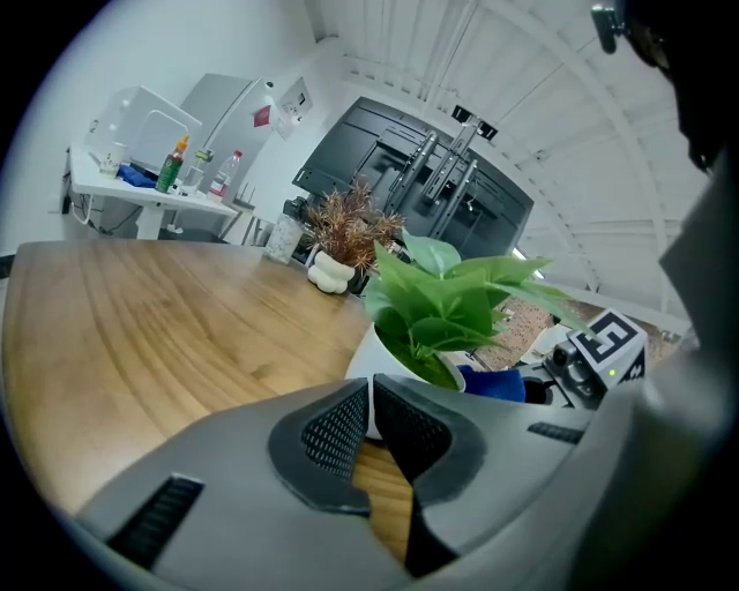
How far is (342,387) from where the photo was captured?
0.09 meters

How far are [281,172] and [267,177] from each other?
0.22 m

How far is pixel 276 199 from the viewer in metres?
2.05

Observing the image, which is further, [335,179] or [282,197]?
[282,197]

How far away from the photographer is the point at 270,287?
0.916 ft

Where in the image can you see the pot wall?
(370, 398)

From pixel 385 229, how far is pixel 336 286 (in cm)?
18.3

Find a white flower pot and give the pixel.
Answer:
(361, 356)

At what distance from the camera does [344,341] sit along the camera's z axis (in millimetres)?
266

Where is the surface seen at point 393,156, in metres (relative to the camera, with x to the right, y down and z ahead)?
(0.109, -0.682, 0.728)

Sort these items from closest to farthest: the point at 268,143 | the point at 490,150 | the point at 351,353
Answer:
the point at 351,353, the point at 268,143, the point at 490,150

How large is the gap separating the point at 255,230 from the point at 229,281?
175.4 centimetres

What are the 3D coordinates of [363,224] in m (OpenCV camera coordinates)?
(-0.018, -0.157, 0.378)

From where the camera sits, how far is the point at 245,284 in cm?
23.9

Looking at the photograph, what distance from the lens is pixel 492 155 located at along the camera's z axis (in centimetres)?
160.6

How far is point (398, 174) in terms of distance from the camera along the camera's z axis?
0.73 m

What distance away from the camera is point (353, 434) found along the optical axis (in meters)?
0.08

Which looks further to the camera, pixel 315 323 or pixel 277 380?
pixel 315 323

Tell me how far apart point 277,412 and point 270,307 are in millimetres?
199
